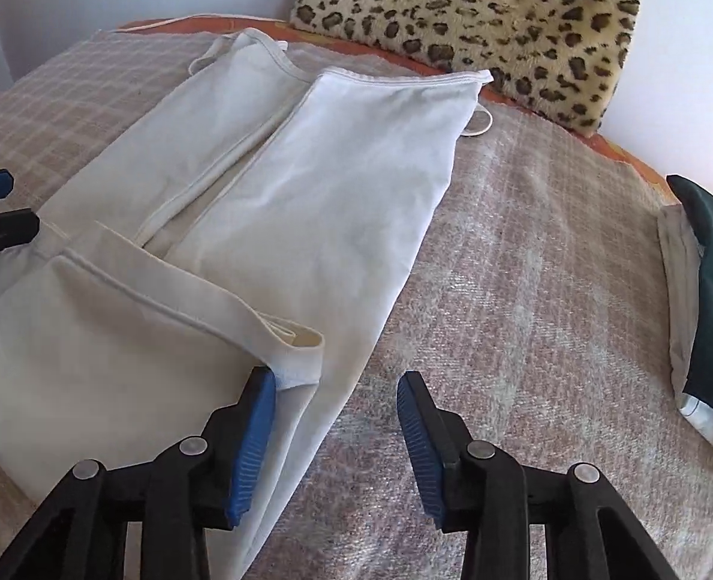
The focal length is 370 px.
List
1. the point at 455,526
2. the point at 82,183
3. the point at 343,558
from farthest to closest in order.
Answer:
1. the point at 82,183
2. the point at 343,558
3. the point at 455,526

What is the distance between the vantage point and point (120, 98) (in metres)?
0.236

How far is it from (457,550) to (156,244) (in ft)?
0.580

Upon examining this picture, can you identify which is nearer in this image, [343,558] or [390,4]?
[343,558]

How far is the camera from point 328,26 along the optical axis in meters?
0.332

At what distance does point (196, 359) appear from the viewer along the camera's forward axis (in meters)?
0.121

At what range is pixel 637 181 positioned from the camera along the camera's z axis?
257 mm

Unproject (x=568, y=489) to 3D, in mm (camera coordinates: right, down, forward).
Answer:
(49, 45, 65)

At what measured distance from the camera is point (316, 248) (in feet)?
0.524

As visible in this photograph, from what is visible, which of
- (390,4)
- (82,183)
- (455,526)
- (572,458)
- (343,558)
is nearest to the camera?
(455,526)

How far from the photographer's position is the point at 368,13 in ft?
1.017

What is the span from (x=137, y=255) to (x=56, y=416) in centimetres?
7.4

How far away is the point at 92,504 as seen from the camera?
5.1 centimetres

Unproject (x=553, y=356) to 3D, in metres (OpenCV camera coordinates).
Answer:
(0.092, 0.031, 0.152)

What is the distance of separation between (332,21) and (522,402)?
400 millimetres

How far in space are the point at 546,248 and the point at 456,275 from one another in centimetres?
6.7

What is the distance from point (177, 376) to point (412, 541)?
10.1cm

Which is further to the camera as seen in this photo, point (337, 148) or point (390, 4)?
point (390, 4)

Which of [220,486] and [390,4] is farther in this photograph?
[390,4]

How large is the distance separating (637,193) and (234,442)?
346 mm

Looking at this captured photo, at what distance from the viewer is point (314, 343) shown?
13.1 cm

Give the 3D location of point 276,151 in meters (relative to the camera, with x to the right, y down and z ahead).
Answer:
(-0.042, -0.073, 0.183)

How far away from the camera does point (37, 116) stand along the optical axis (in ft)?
0.739
